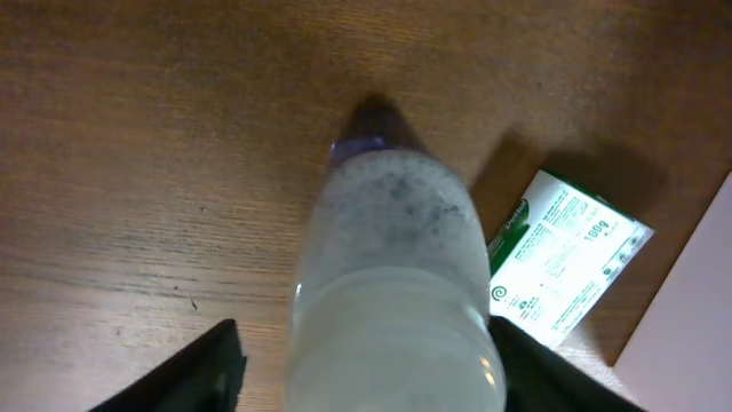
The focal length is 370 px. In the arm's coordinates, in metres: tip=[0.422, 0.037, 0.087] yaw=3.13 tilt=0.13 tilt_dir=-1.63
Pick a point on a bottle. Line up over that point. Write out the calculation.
Bottle: at (394, 285)
Spot straight below the gripper: (365, 212)
Offset right in the picture ≈ 0.006 m
Offset up in the picture ≈ 0.023 m, after correcting for the viewing angle (in raw pixels, the point is below the landing spot)
Picture right, in the arm's axes = (cos(yaw), sin(yaw)) = (cos(3.13), sin(3.13)) = (-1.000, 0.012)
Picture up, in the arm's axes = (-sin(yaw), cos(yaw)) = (-0.012, -1.000)
Move = offset right × picture right + offset up × picture up = 0.006 × (-1.000, 0.012) + 0.023 × (-0.012, -1.000) = (-0.006, -0.023) m
Goal = tip + move = (0.422, 0.037) + (-0.006, -0.023) = (0.416, 0.014) m
Distance to move = √((-0.006)² + (-0.023)²) = 0.024 m
Lined up before the move (within 0.02 m)? 0.024 ≥ 0.02, so no
